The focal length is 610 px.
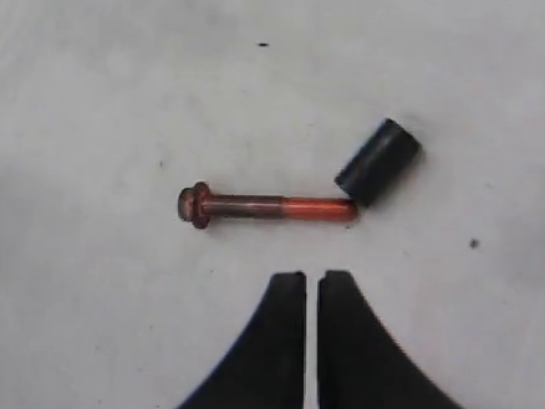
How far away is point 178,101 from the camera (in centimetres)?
26.1

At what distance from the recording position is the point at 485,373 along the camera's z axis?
21.3 cm

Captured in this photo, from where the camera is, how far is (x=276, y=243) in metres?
0.24

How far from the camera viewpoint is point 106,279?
0.852ft

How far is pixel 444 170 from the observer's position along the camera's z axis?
0.22 meters

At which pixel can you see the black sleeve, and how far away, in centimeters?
(378, 163), 22.2 centimeters

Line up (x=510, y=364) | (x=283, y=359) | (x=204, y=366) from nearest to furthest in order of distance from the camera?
1. (x=283, y=359)
2. (x=510, y=364)
3. (x=204, y=366)

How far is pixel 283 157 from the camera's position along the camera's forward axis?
243 millimetres

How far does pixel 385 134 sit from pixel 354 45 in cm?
4.3

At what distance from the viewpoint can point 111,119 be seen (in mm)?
269

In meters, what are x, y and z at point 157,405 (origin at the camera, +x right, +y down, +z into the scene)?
(-0.044, 0.077, 0.246)

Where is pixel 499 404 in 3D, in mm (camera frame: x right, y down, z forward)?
(77, 68, 211)

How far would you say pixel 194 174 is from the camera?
25.4 cm

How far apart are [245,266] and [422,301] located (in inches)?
2.71

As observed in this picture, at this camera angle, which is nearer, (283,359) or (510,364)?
(283,359)

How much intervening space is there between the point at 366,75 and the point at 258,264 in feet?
0.28

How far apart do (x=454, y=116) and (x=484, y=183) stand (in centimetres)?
2.8

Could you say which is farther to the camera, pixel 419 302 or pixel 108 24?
pixel 108 24
